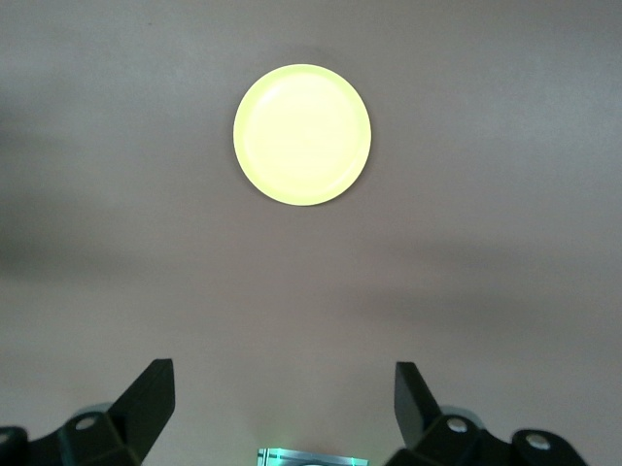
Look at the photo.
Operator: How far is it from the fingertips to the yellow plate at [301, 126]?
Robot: 0.407 metres
